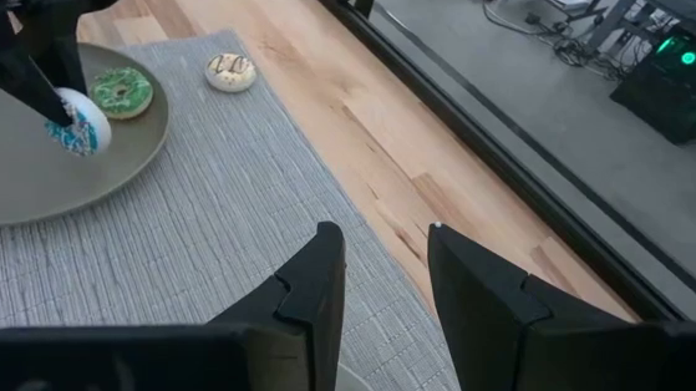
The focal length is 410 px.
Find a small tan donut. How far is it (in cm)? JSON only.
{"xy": [229, 67], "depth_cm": 41.1}
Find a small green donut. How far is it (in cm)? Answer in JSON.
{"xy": [121, 91], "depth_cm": 34.6}
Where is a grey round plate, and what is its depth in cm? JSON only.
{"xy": [19, 181], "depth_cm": 29.1}
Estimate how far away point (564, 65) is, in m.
2.67
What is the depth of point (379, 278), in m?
0.32
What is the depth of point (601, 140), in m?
2.19
